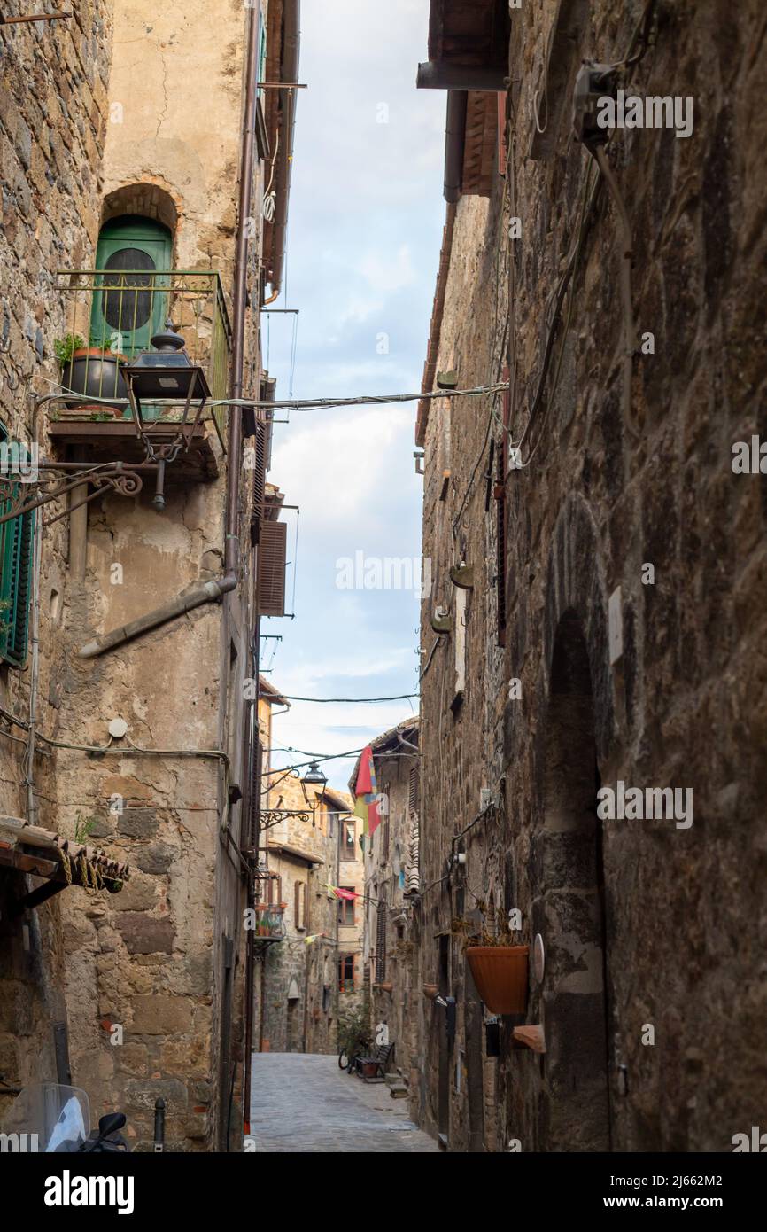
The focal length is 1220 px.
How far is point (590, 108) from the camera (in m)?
3.174
